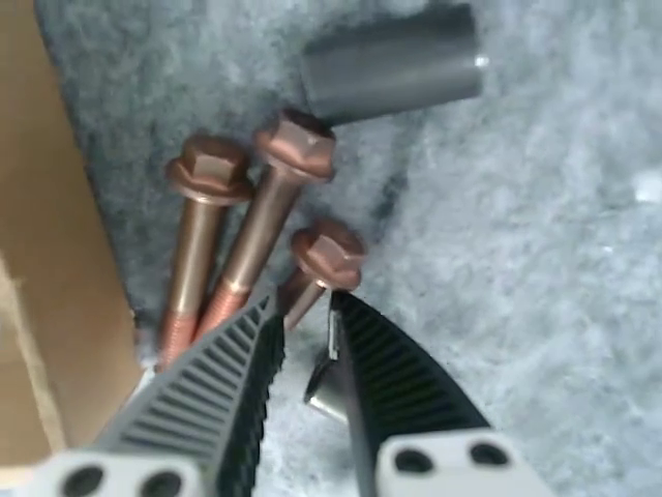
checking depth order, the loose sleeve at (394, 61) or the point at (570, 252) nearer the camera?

The loose sleeve at (394, 61)

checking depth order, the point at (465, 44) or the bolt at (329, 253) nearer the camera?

The point at (465, 44)

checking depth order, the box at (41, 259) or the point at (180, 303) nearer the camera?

The box at (41, 259)

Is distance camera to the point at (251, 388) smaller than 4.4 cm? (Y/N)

N

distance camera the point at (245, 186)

12.2 cm

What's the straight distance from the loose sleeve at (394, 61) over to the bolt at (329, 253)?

4.9 cm

